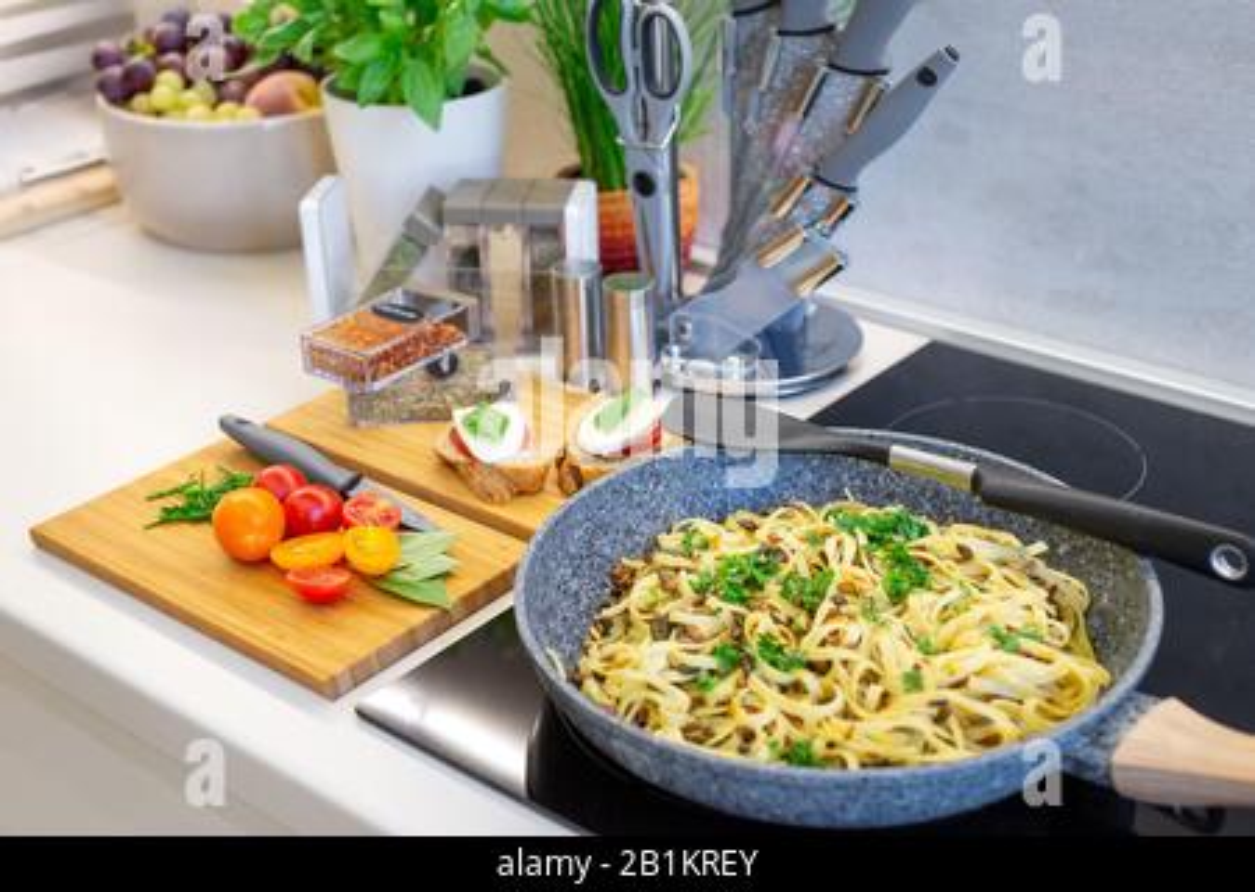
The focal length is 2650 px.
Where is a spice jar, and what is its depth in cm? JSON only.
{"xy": [389, 338], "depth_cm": 156.6}
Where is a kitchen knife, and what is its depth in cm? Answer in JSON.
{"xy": [313, 466], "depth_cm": 148.6}
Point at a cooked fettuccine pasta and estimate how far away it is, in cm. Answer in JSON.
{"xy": [843, 636], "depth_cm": 130.0}
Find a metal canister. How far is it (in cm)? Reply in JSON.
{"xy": [578, 319], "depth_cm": 159.7}
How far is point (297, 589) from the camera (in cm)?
138.8
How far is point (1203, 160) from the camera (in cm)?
153.8
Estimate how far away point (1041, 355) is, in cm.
164.3
